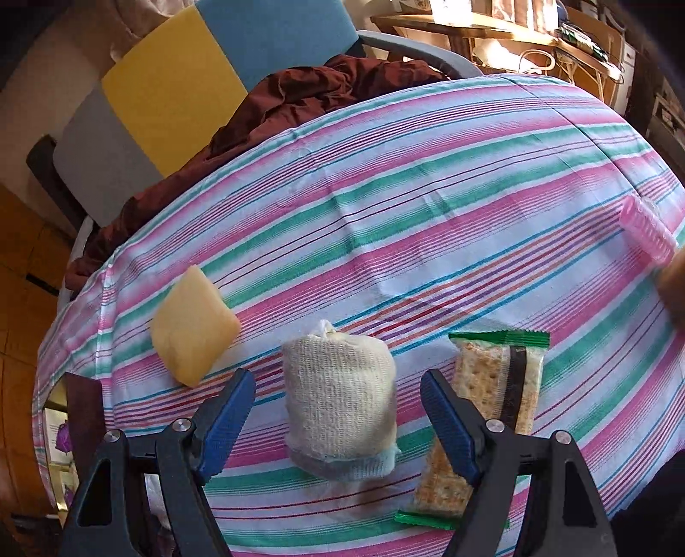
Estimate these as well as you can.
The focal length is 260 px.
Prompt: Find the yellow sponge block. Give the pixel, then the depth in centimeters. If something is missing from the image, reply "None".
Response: (194,326), 16 cm

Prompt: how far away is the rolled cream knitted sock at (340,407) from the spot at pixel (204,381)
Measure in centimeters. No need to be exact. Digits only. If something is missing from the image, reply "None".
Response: 12

